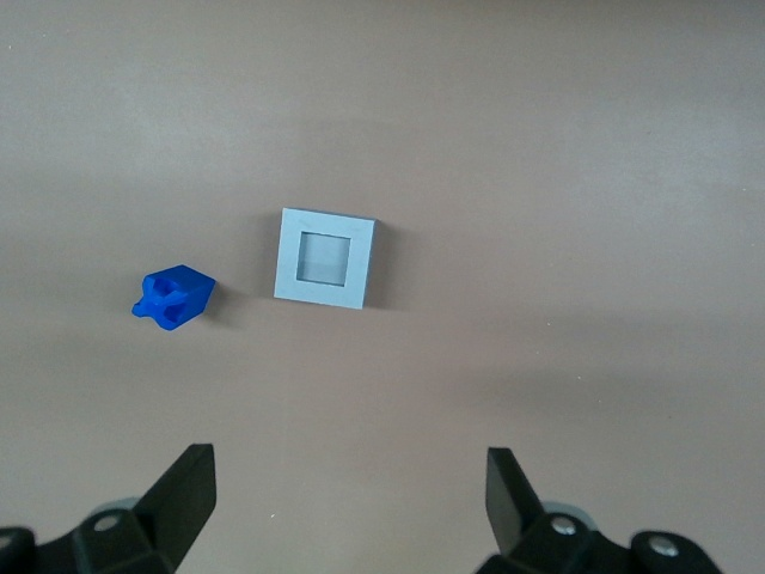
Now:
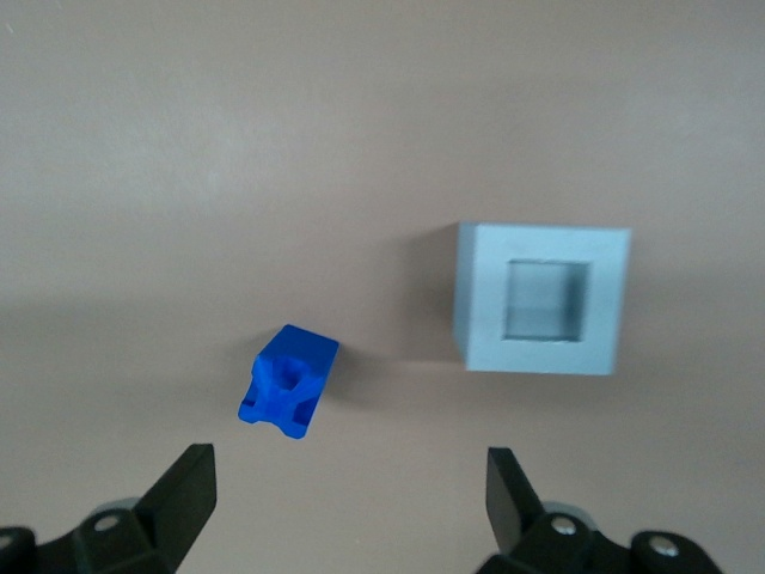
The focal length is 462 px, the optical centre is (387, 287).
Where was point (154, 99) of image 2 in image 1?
[103, 105]
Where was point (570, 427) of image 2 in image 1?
[367, 354]
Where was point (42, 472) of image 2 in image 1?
[5, 350]
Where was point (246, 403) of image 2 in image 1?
[137, 304]
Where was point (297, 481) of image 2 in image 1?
[181, 373]
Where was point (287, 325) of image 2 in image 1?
[181, 265]
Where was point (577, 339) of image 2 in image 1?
[343, 285]
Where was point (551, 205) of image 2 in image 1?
[359, 202]
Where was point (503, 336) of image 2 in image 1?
[296, 278]
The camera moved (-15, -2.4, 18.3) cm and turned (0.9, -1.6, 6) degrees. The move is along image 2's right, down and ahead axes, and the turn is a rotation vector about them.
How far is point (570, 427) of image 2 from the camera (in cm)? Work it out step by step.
Match in image 1: (367, 354)
Lens distortion: small
With the camera's turn undone = (367, 354) rotated by (-0.9, 1.6, -6) degrees = (387, 362)
Disparity in x = 387 - 570 = -183 px
Pixels from centre = 387 - 387 = 0 px
Depth = (focal length * move right - pixels from centre * move ahead) / disparity = (462 * (-15) - 0 * 18.3) / (-183) = (-6930 - 0) / (-183) = -6930 / (-183) = 37.9 cm
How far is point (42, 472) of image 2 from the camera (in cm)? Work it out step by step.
Match in image 1: (5, 350)
Lens distortion: small
With the camera's turn undone = (5, 350) rotated by (-0.9, 1.6, -6) degrees = (34, 394)
Disparity in y = 394 - 472 = -78 px
Pixels from centre = 394 - 287 = 107 px
Depth = (focal length * move down - pixels from centre * move ahead) / disparity = (462 * (-2.4) - 107 * 18.3) / (-78) = (-1108.8 - 1958.1) / (-78) = -3066.9 / (-78) = 39.3 cm
